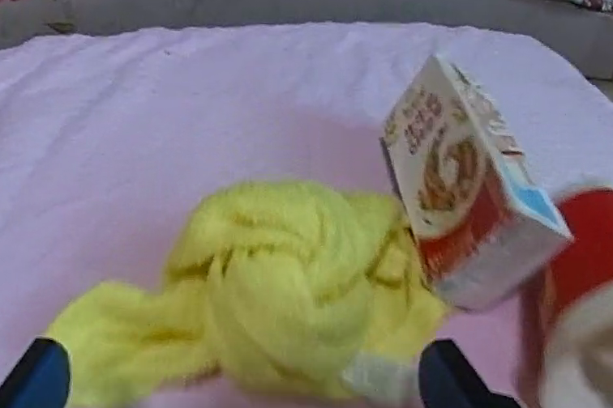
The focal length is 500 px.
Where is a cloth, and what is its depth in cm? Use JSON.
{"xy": [288, 280], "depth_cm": 13.9}
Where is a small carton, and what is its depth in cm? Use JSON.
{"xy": [486, 225], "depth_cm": 15.4}
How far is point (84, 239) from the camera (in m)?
0.202
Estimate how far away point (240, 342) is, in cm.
14.1
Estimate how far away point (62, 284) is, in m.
0.184
